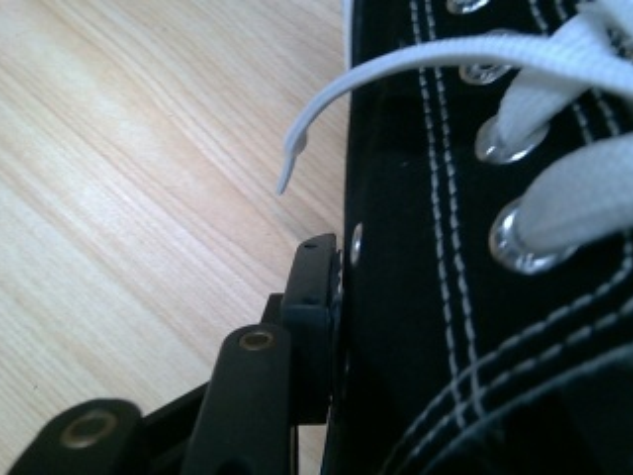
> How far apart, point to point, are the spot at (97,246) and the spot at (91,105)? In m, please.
0.046
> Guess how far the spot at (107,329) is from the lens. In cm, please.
13.8
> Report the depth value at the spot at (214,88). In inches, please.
5.4
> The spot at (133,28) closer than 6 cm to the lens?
no
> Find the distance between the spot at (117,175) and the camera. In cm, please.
14.1
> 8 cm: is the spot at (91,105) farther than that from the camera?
yes
